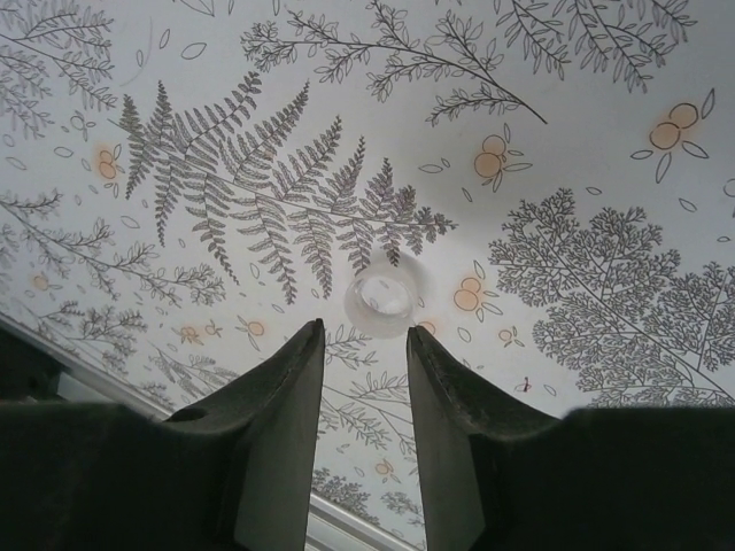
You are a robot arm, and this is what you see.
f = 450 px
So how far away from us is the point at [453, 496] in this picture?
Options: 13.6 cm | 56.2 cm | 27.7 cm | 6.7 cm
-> 6.7 cm
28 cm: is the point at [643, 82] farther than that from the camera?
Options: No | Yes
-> No
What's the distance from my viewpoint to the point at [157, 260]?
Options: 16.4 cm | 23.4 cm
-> 23.4 cm
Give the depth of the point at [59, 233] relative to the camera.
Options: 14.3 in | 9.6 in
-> 9.6 in
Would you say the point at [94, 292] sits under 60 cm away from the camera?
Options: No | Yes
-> Yes
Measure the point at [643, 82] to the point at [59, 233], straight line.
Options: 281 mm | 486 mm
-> 281 mm
